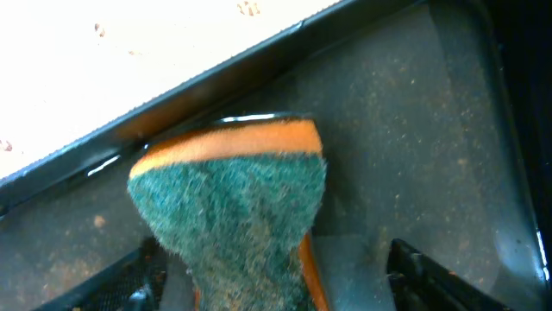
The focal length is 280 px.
Operator: How far does the black tray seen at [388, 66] sit to either side of the jaws in millimeters?
Robot: right: 41 mm
Operator: offset fingertips→the sponge, gripper frame, all three axes
Answer in millimeters.
Robot: left: 12 mm; up: 34 mm; back: 9 mm
Operator: From the wrist camera's point of view, how high or low is the black tray relative to the gripper's aim in millimeters?
Robot: up: 57 mm
Operator: How much more forward travel do the fingers need to be level with the black tray in millimeters?
Robot: 34 mm
